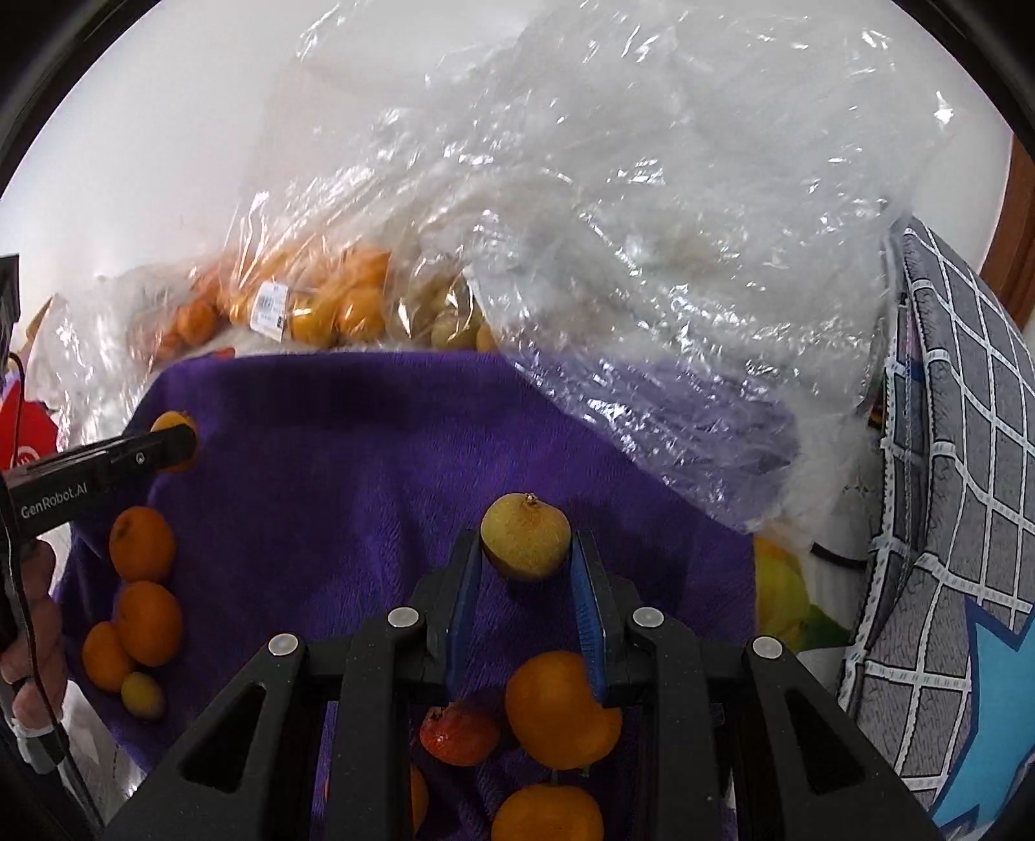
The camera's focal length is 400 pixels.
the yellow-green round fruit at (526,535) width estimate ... 27mm
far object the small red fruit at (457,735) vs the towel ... the towel
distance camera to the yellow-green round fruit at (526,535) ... 111mm
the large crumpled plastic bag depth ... 142mm
